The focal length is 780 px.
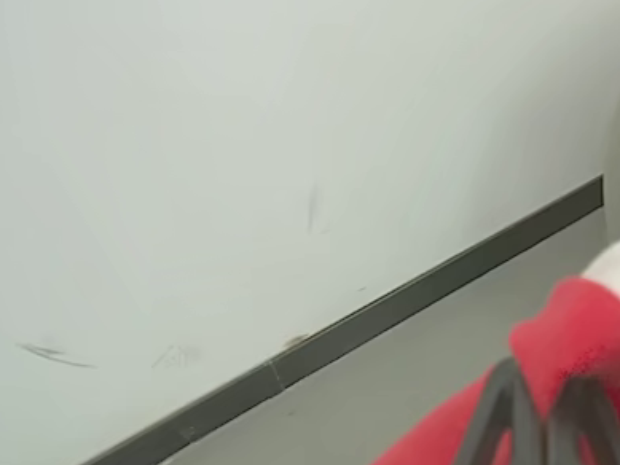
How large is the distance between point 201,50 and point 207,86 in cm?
3.1

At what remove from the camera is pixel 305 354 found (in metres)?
0.89

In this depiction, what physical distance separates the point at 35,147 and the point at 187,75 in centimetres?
12.3

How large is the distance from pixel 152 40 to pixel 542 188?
18.40 inches

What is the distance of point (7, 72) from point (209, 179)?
0.17 m

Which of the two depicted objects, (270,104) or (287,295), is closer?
(270,104)

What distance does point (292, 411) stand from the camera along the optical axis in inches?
34.33

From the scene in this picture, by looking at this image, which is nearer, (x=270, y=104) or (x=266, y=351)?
(x=270, y=104)

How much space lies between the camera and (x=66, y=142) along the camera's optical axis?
2.253 feet

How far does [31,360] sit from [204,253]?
16.7cm

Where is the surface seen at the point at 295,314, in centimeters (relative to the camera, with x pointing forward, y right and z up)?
(85.7, -1.5, -8.5)

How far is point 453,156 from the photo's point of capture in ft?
2.75

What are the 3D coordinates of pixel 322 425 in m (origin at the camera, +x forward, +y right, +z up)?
(0.840, 0.011, -0.200)

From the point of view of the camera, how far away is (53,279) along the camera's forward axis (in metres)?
0.74

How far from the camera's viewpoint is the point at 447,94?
797 mm

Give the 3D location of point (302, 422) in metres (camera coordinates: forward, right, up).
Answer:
(0.853, -0.010, -0.199)

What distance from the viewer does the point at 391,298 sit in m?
0.90

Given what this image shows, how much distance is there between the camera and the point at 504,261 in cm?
94.1

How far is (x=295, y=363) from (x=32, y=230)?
30.1cm

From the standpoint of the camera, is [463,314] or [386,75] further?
[463,314]

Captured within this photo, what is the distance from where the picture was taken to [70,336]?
0.77 m
